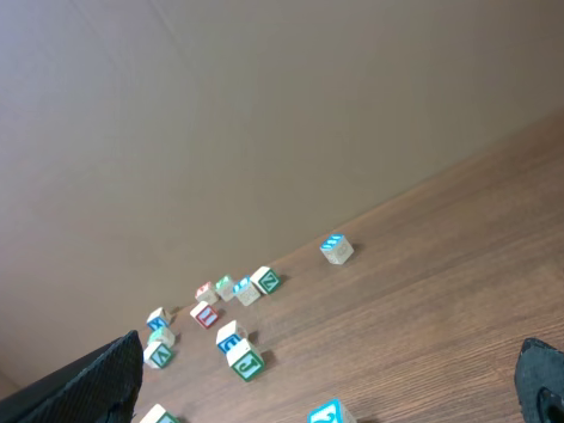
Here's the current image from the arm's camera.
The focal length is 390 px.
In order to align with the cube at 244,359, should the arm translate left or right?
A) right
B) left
B) left
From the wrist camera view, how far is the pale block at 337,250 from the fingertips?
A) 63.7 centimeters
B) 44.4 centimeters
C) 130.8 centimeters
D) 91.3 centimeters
B) 44.4 centimeters
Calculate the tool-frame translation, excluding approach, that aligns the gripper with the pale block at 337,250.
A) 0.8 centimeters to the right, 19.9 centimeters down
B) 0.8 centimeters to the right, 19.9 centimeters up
A) 0.8 centimeters to the right, 19.9 centimeters down
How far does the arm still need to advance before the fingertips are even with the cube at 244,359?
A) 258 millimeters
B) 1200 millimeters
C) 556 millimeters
A) 258 millimeters
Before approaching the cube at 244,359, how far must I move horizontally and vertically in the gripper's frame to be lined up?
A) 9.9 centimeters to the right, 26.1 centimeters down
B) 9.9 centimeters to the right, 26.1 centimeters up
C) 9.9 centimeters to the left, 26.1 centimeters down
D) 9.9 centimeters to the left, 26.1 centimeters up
C) 9.9 centimeters to the left, 26.1 centimeters down
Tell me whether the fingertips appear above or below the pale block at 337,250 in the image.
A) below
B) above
A) below
